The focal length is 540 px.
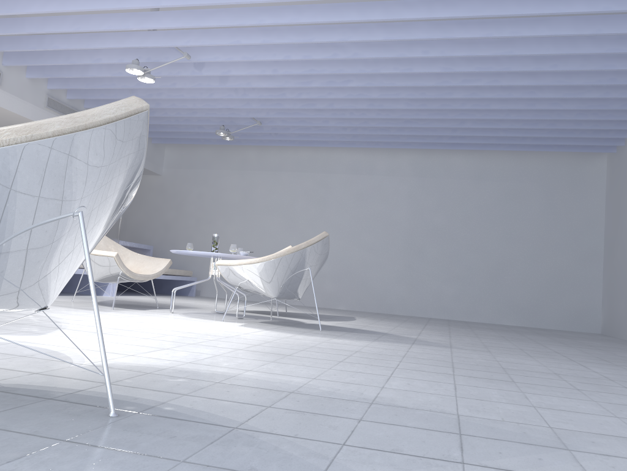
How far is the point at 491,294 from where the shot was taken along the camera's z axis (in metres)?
7.93

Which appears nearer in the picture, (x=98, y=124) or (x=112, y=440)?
(x=112, y=440)

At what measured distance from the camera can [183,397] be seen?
1505 millimetres

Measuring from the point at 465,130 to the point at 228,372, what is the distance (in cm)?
598

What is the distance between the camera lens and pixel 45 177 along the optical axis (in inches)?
46.0

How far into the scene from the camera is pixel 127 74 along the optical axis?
6.00 meters

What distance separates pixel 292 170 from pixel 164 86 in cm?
301

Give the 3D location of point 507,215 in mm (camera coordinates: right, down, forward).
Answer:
(2855, -293, 8001)

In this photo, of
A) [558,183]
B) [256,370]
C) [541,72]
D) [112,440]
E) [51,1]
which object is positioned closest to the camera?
[112,440]

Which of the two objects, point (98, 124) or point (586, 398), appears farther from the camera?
point (586, 398)

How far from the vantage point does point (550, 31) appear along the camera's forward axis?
430 cm

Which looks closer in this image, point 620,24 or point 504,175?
point 620,24

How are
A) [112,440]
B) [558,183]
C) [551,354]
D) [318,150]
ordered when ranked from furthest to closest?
[318,150] → [558,183] → [551,354] → [112,440]

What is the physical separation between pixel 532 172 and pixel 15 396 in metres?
7.83

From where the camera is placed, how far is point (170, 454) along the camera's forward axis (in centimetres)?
102

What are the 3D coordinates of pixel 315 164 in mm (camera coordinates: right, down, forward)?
(25, -1154, 8783)

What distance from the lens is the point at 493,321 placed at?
788 centimetres

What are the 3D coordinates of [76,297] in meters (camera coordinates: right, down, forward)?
(-2.48, 0.65, 5.68)

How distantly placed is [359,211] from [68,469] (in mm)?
7742

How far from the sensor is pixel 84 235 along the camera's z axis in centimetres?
131

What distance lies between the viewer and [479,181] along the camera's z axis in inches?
321

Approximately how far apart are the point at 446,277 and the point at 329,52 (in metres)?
4.24

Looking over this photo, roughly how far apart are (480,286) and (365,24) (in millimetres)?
4642
